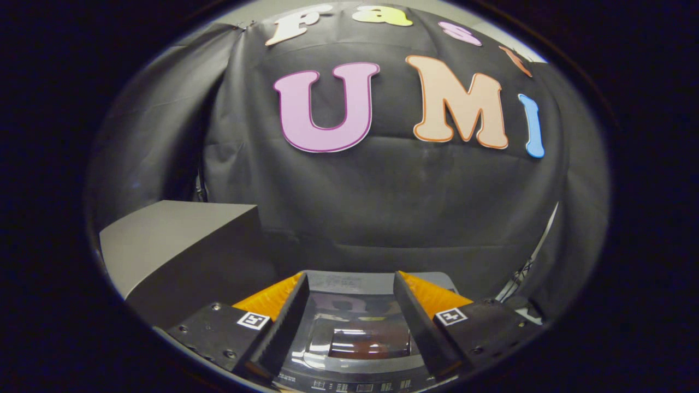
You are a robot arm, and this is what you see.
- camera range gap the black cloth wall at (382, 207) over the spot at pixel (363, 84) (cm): 14
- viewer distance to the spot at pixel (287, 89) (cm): 39
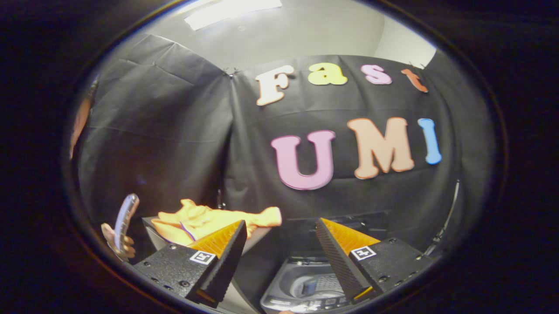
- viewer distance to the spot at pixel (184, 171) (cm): 57
